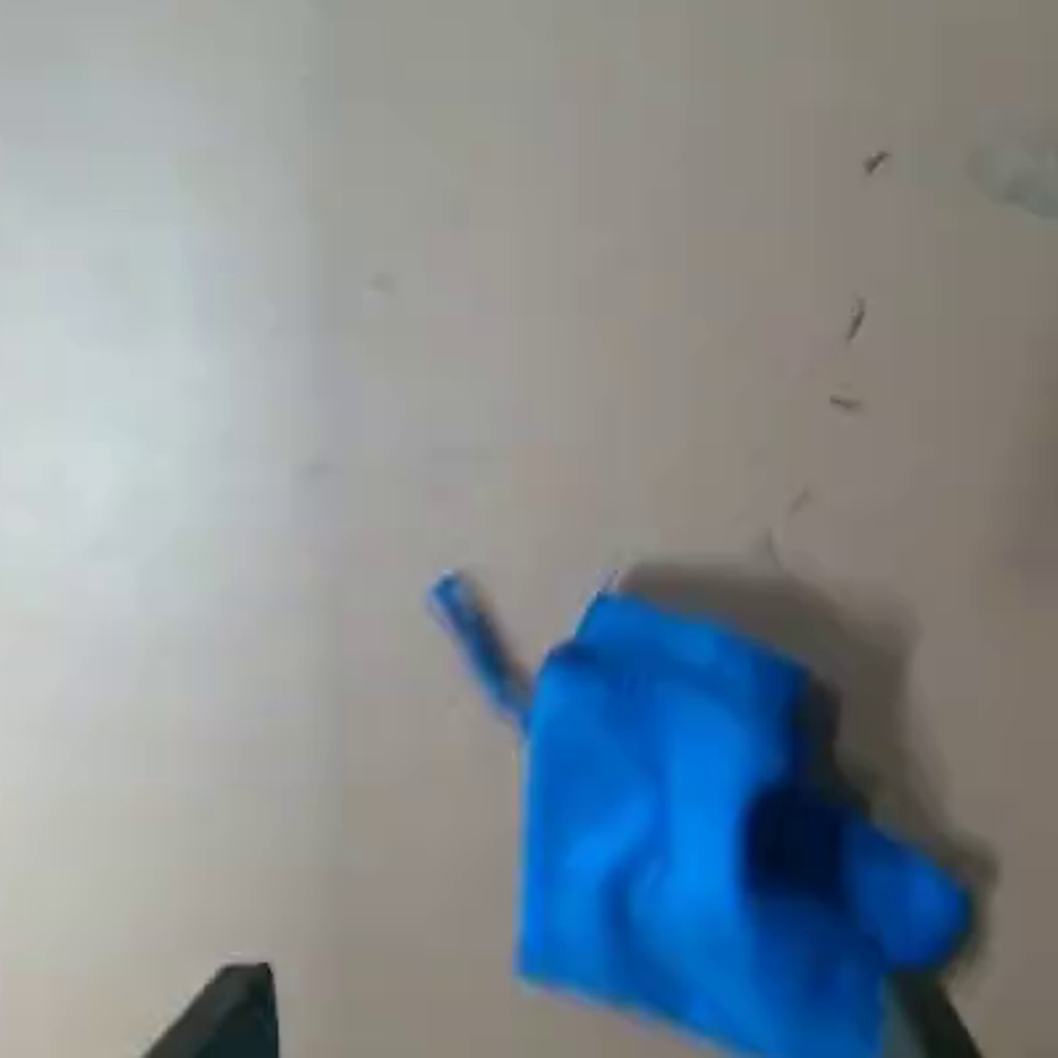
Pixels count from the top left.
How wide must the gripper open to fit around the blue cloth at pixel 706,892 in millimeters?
~141 mm.

